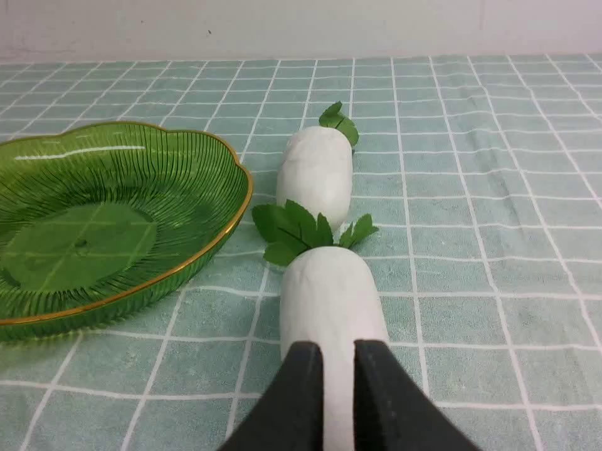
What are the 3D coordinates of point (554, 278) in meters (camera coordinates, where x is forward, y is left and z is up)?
(0.360, -0.162, -0.034)

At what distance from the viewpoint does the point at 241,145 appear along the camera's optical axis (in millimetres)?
557

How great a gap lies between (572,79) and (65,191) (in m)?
0.549

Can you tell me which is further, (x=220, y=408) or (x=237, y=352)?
(x=237, y=352)

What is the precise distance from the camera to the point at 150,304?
35.3cm

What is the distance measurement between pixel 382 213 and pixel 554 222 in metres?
0.125

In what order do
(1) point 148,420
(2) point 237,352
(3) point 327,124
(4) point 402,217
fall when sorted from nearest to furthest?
(1) point 148,420
(2) point 237,352
(4) point 402,217
(3) point 327,124

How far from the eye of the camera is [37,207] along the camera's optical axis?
18.24 inches

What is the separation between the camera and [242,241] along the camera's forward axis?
1.354 ft

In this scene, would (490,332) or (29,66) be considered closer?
(490,332)

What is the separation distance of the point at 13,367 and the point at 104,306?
2.56 inches

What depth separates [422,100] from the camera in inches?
24.65

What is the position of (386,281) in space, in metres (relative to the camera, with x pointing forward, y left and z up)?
(0.366, -0.055, -0.036)

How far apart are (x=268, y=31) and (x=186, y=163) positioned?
364 mm

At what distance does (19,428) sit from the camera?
0.947 feet

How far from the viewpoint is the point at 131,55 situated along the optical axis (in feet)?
2.654

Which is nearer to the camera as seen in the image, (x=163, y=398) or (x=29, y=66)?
(x=163, y=398)

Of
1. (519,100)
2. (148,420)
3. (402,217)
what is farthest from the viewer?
(519,100)

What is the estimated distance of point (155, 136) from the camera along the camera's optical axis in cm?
48.0

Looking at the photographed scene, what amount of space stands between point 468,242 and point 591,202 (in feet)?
0.366

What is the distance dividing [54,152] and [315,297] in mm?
301

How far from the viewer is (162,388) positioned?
307 millimetres

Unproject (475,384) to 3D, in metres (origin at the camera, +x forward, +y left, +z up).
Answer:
(0.295, -0.091, -0.083)
